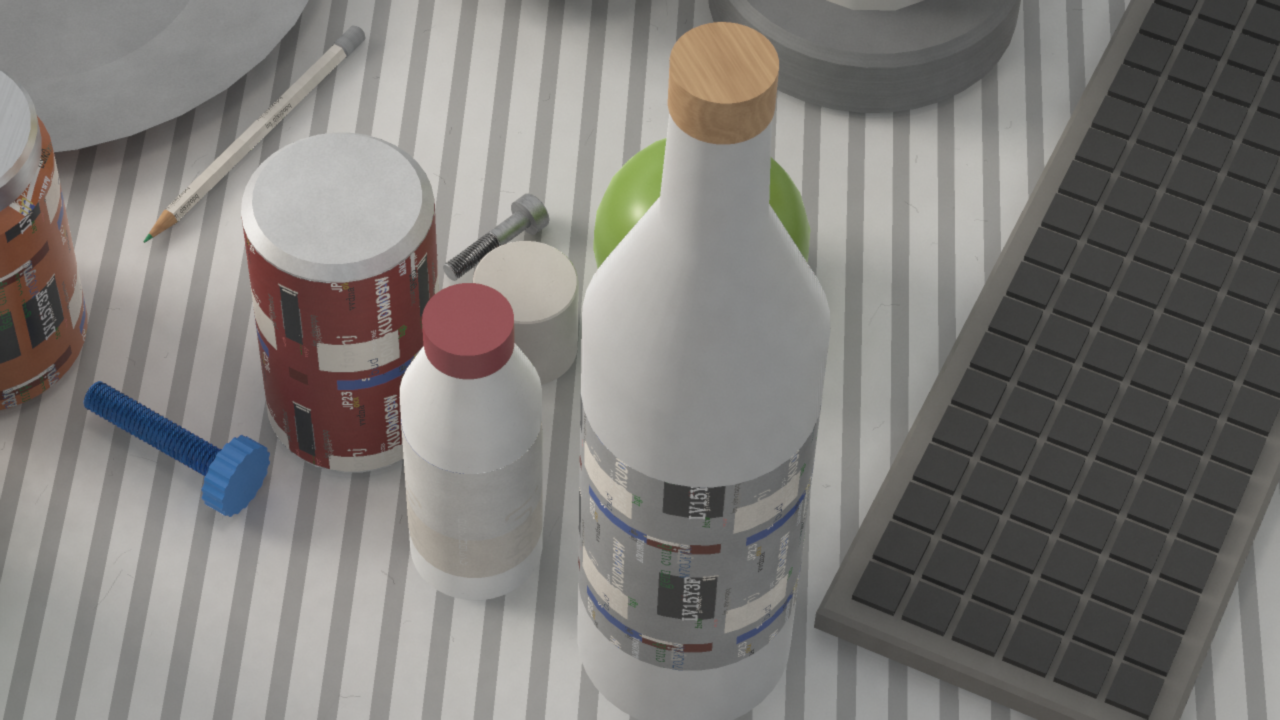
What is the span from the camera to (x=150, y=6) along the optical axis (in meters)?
1.21

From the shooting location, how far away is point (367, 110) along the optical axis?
3.895 ft

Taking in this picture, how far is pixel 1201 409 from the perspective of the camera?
1.09 metres

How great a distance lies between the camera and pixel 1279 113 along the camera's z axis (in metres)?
1.18

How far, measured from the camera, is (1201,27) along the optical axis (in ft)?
3.95

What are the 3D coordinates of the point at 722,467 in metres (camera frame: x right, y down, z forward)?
(0.025, 0.033, 0.892)

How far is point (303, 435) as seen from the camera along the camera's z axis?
106.5cm

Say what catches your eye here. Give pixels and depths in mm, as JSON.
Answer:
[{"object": "bottle", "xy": [472, 447], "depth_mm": 974}]

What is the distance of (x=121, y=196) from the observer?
3.797ft

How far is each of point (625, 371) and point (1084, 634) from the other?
0.790ft

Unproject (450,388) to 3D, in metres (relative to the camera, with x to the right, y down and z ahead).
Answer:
(-0.062, 0.009, 0.963)

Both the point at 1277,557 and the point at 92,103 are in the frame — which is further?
the point at 92,103

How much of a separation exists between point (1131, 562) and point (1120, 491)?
0.03 meters

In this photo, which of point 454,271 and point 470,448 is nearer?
point 470,448

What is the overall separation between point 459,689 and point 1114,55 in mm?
390

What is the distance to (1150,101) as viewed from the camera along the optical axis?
1182 mm

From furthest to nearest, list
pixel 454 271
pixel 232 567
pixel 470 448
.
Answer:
pixel 454 271
pixel 232 567
pixel 470 448

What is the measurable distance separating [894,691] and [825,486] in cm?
8.9
